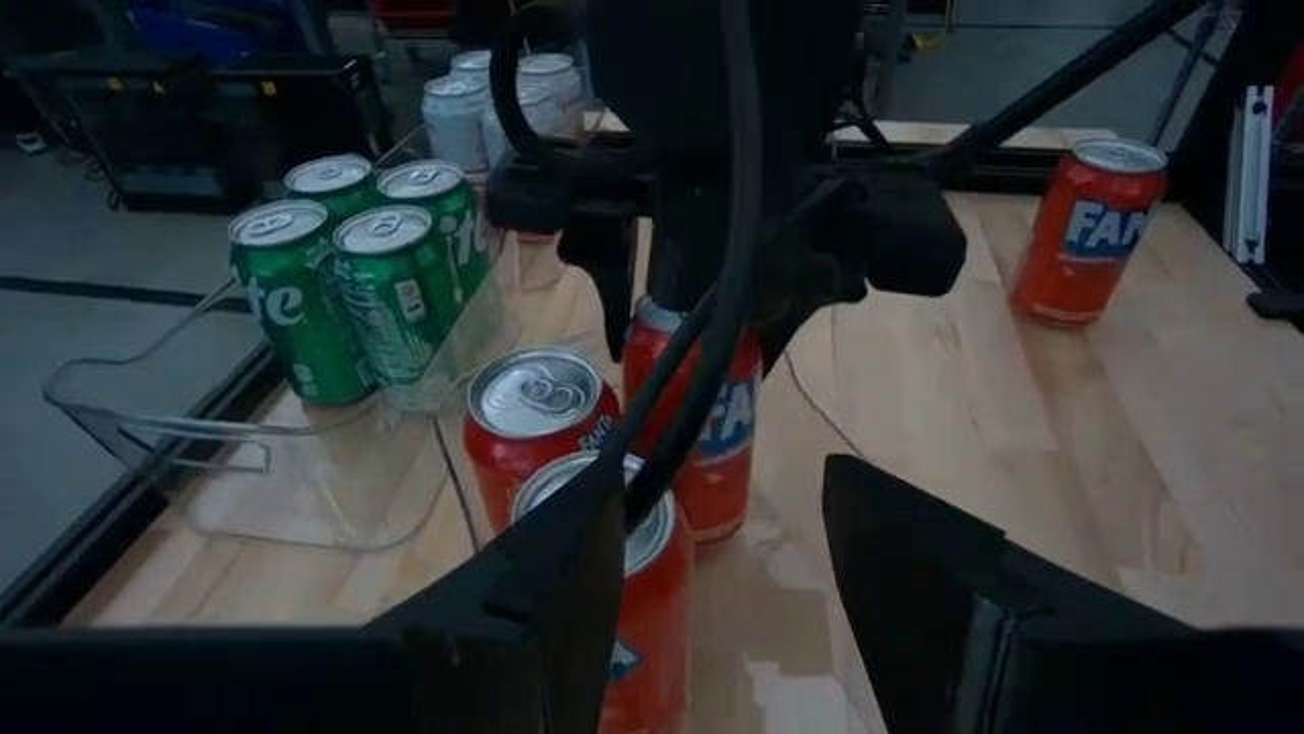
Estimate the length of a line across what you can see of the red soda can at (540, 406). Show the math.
True size: about 5.7 cm
Edge pixels: (473, 465), (590, 363)
Size in the image = sqrt((590 - 473)^2 + (465 - 363)^2) = 155 px
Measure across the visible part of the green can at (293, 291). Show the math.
True size: about 12.7 cm
Edge pixels: (270, 204), (324, 402)
Size in the image = sqrt((324 - 270)^2 + (402 - 204)^2) = 205 px
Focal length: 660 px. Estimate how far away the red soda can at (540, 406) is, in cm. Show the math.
Distance from the camera = focal length * true size / size in the image = 660 * 5.7 / 155 = 24.3 cm
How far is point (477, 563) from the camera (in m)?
0.069
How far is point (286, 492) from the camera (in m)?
0.393
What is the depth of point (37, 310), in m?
2.164
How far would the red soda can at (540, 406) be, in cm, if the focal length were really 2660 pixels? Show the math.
Distance from the camera = focal length * true size / size in the image = 2660 * 5.7 / 155 = 97.8 cm
